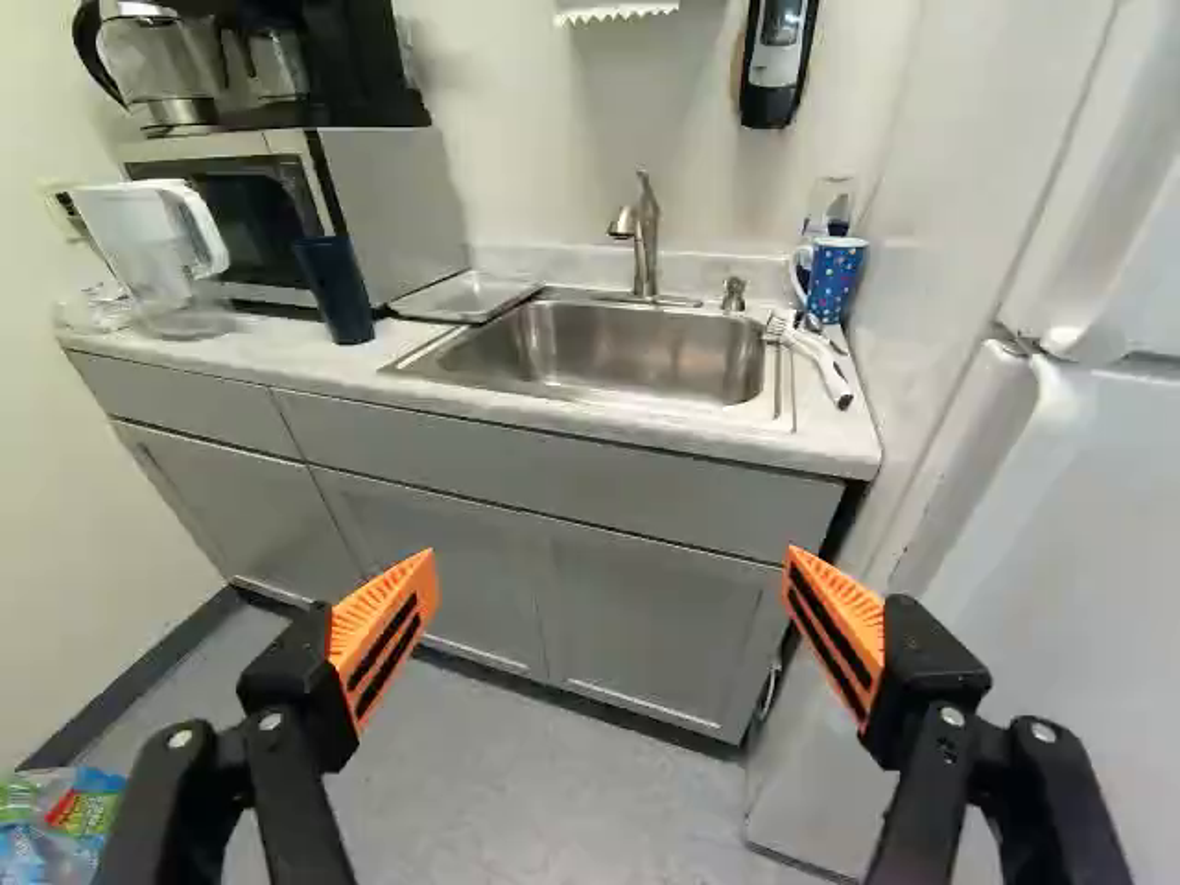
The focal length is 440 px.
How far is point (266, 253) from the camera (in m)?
0.837
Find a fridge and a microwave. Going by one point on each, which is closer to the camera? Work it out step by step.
Fridge: at (1014, 327), depth ≈ 28.9 cm
Microwave: at (277, 188), depth ≈ 75.9 cm
Compare the depths: 28.9 < 75.9
Answer: fridge
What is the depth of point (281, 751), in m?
0.098
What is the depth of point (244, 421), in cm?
81.1
